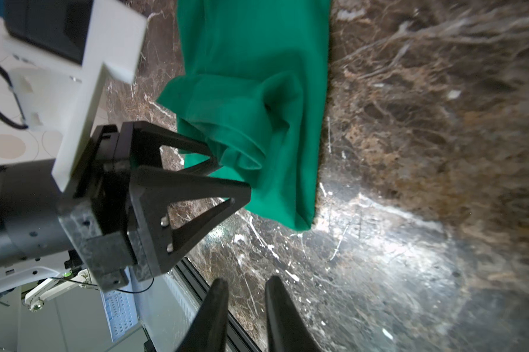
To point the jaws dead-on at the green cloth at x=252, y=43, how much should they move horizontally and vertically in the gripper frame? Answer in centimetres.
right 0.3 cm / up 10.5 cm
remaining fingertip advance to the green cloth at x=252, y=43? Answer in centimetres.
about 12.2 cm
